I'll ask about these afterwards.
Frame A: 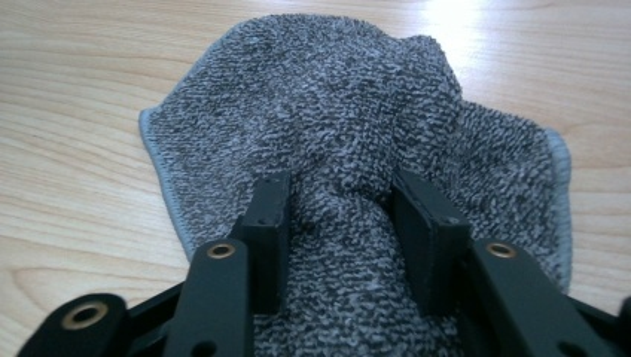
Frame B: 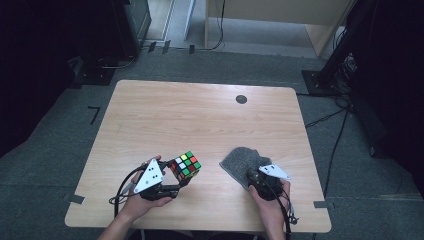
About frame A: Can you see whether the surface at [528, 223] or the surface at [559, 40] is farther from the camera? the surface at [559, 40]
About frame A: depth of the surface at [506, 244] roughly 6.9 centimeters
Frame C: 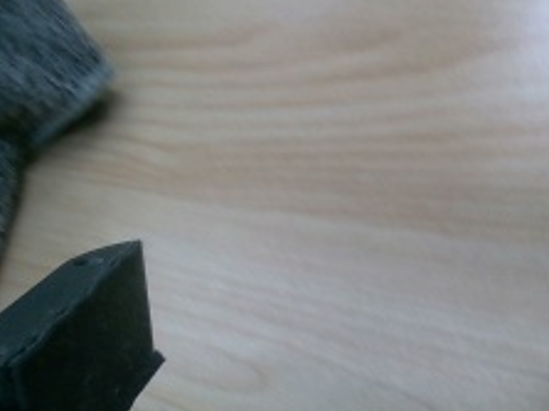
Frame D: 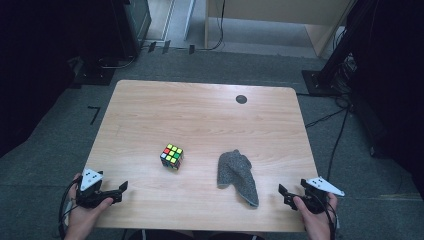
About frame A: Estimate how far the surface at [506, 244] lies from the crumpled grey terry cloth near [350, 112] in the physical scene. roughly 6.2 centimeters
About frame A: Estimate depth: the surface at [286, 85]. roughly 13.8 centimeters
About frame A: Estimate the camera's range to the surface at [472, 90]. roughly 16.2 centimeters
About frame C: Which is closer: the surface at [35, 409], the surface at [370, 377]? the surface at [35, 409]
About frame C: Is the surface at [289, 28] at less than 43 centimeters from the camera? yes
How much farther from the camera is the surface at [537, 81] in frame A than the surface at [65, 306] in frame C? 8.8 centimeters
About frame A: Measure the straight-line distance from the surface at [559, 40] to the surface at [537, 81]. roughly 3.8 centimeters
